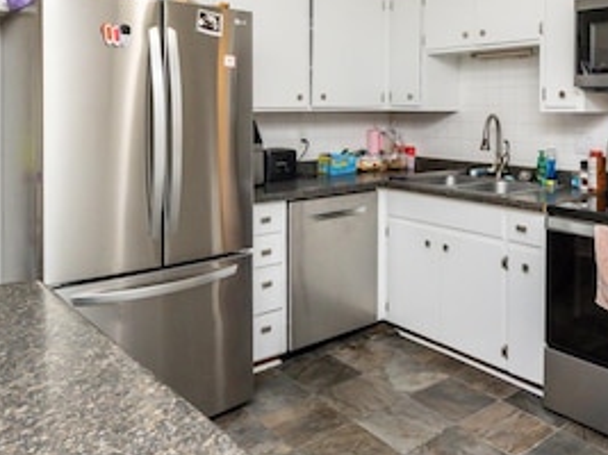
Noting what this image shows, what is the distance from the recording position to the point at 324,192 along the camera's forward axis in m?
3.41

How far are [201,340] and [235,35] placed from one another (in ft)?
4.52

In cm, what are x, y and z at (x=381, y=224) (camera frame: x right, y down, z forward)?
(49, -3, 370)

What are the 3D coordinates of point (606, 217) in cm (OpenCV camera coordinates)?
(124, -4, 232)

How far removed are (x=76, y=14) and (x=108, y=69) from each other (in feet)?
0.77

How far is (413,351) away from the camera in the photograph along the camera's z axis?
350 centimetres

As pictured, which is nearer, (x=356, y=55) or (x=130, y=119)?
(x=130, y=119)

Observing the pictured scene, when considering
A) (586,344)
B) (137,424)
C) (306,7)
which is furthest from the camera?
(306,7)

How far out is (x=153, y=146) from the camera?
2664 mm

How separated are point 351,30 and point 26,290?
275cm

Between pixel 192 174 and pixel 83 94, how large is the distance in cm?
54

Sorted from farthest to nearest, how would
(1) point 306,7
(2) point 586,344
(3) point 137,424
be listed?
(1) point 306,7 > (2) point 586,344 > (3) point 137,424

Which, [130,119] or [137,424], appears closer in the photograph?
[137,424]

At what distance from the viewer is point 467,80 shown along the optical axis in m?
3.83

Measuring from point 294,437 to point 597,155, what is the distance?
6.51ft

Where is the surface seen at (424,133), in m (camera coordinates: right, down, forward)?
(0.88, -0.68, 4.23)

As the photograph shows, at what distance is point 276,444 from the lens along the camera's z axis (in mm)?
2715

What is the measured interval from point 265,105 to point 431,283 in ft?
4.59

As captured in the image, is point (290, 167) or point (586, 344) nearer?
point (586, 344)

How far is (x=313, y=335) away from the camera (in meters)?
3.54

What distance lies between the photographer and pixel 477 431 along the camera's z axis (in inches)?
105

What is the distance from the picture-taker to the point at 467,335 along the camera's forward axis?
10.6ft

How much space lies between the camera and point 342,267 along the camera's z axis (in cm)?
359
